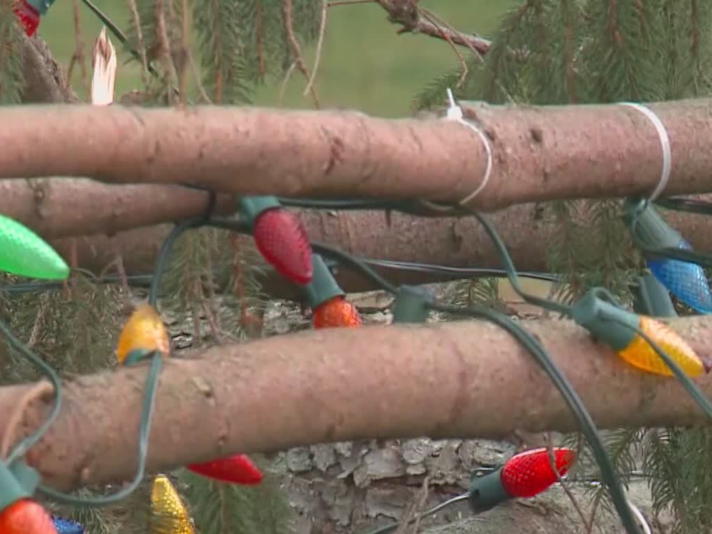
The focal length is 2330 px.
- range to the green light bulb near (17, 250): 1045 millimetres
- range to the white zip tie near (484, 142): 1161 millimetres
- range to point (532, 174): 1176 millimetres
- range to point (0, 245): 1045 millimetres
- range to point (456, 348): 1133 millimetres
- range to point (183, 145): 1067 millimetres
